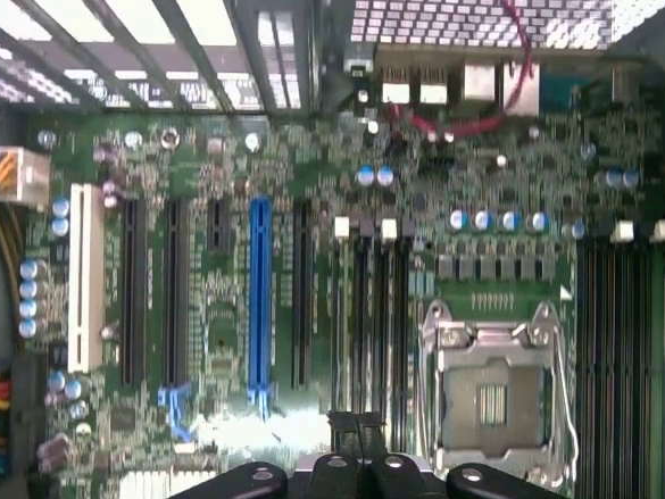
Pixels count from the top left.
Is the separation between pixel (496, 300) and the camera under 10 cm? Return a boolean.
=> False
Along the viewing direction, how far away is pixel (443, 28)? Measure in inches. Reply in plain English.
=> The estimated depth of pixel (443, 28) from the camera is 7.1 in.
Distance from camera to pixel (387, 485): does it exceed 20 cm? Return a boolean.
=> False
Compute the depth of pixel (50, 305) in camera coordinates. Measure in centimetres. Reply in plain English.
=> Along the camera's viewing axis, pixel (50, 305) is 21.8 cm out.
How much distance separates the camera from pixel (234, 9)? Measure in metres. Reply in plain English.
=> Pixel (234, 9) is at a depth of 0.131 m.
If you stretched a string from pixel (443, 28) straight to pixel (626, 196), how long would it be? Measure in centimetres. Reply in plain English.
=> The distance from pixel (443, 28) to pixel (626, 196) is 13.5 cm.
